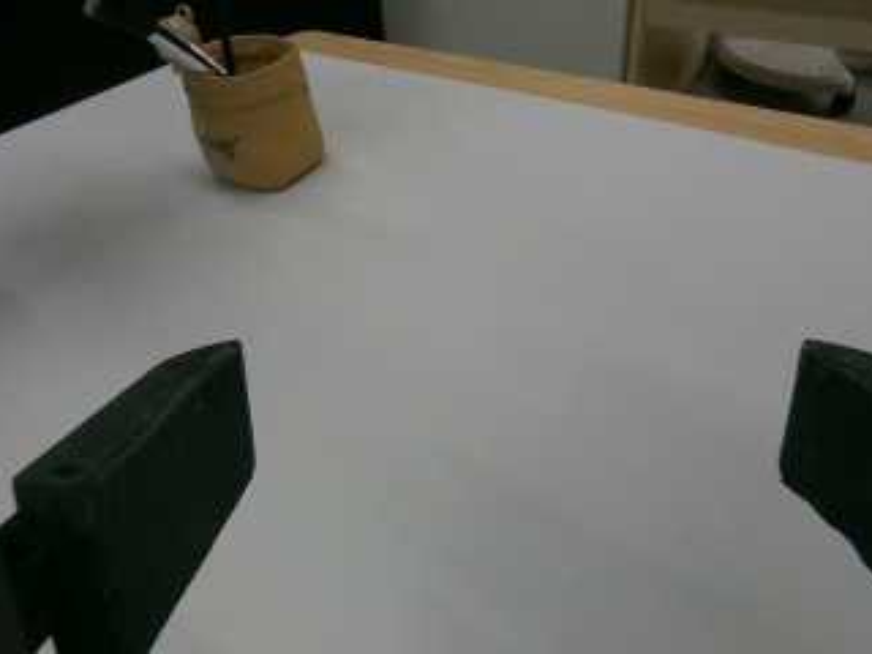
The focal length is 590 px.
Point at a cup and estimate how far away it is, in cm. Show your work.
Pixel: (252, 107)
Endpoints: (193, 130), (309, 98)
Span in pixels = √((309 − 193)² + (130 − 98)²) = 120 px
Physical span ≈ 7.7 cm
Depth = focal length × physical span ÷ span in pixels = 590 × 7.7 ÷ 120 = 37.9 cm
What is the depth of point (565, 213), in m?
0.344
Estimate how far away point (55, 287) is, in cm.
33.6
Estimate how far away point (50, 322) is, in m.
0.314
